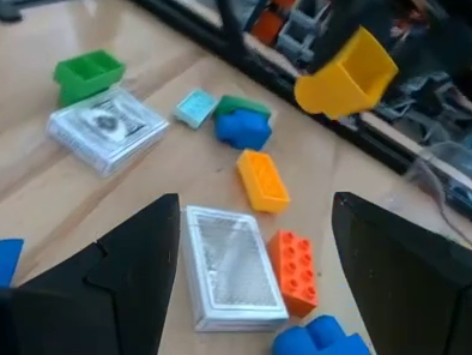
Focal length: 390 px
1. Determine the length of the orange brick at <291, 254>. [inches] Just the number.
2.6
2. Give the depth of the blue brick at <195, 107> relative to the camera. [inches] Just the number.
17.3
